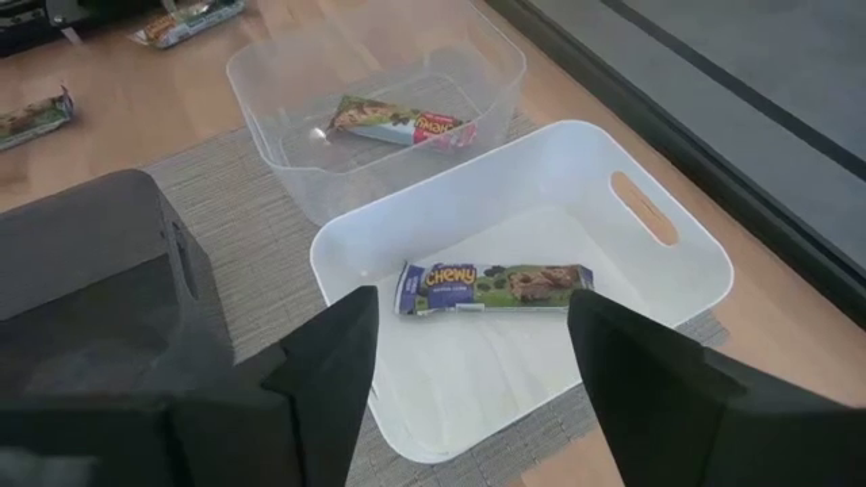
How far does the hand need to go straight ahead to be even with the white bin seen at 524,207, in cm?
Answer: 22.9 cm
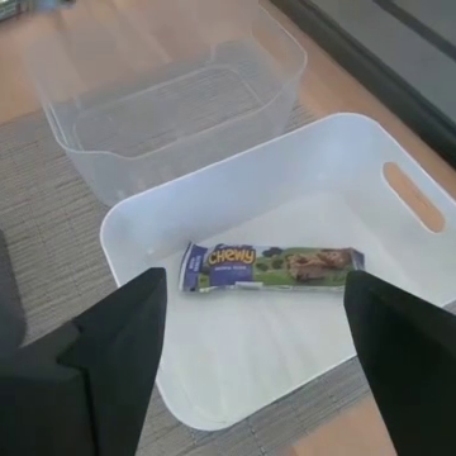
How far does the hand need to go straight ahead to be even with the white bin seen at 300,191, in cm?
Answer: 22.7 cm
